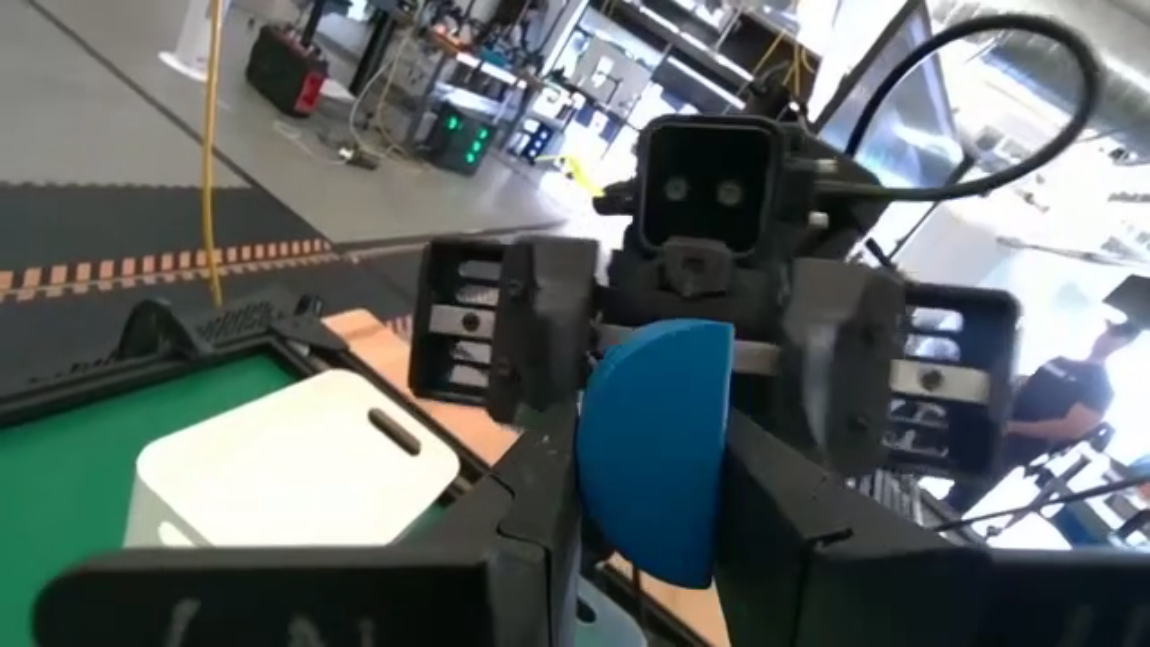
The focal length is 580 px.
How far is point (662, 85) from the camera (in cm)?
452.2
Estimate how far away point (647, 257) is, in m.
0.208
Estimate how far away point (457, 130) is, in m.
4.328
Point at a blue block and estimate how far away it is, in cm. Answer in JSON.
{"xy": [653, 421], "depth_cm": 8.7}
